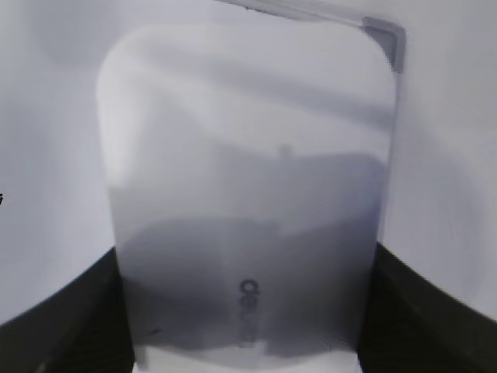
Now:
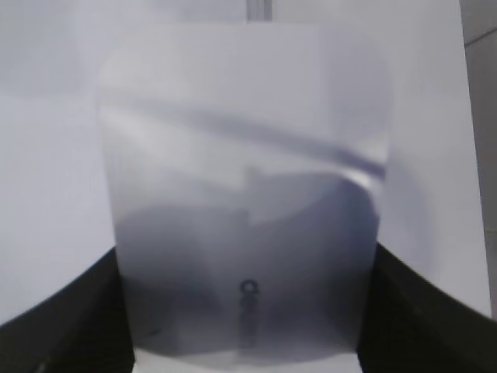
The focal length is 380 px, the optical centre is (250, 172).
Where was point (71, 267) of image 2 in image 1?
hidden
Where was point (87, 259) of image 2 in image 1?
hidden
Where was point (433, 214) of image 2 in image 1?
out of view
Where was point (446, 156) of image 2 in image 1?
out of view
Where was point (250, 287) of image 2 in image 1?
moved
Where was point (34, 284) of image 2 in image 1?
hidden
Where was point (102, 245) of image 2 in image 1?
hidden
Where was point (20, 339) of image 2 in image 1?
on the gripper
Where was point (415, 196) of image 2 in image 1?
out of view
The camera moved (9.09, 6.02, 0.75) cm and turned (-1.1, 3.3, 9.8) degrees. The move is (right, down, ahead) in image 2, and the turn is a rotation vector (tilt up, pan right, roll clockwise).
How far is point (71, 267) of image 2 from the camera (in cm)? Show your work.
Same point in image 1: hidden, so can't triangulate
Estimated depth ~ 32.0 cm
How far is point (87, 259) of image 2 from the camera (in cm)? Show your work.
Same point in image 1: hidden, so can't triangulate
Estimated depth ~ 32.3 cm
